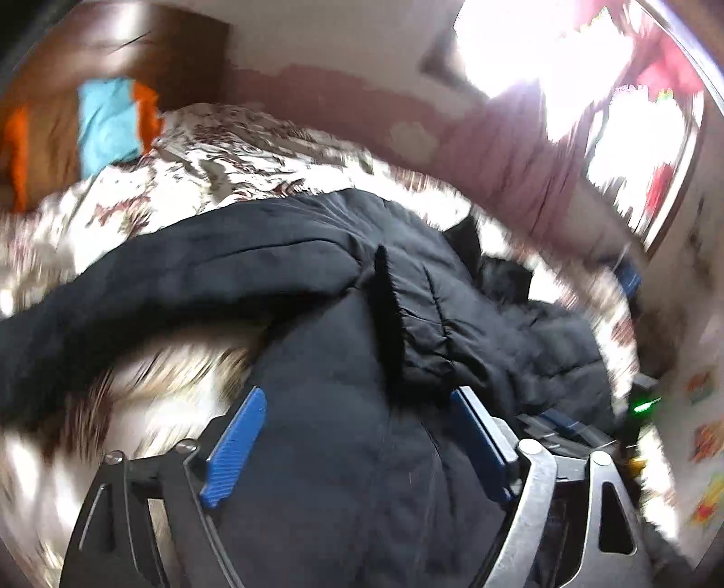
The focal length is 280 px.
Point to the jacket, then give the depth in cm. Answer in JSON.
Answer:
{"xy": [280, 267], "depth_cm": 16.8}

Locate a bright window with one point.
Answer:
[522,44]

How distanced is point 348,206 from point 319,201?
0.129ft

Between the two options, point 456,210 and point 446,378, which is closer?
point 446,378

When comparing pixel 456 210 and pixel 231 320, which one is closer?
pixel 231 320

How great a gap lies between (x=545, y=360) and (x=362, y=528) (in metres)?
0.358

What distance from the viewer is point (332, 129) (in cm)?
107.7

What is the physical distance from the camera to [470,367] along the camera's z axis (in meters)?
0.173

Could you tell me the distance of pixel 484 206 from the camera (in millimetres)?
1125

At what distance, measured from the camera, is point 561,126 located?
888 millimetres

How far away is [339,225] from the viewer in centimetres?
25.0

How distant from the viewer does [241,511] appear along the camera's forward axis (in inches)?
3.03

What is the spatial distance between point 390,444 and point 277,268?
122 mm

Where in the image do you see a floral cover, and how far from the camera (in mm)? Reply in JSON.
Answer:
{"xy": [217, 162], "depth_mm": 525}

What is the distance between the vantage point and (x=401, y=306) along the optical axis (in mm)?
176

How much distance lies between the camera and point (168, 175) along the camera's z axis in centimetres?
43.1

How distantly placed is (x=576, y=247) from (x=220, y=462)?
1654 mm

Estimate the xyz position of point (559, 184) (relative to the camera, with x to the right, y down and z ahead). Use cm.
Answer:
(90.1, -52.4, 98.0)

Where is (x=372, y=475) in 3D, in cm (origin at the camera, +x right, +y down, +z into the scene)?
(0.6, 8.9, 11.7)

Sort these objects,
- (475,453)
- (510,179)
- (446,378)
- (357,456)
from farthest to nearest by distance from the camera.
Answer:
(510,179) > (446,378) > (357,456) > (475,453)
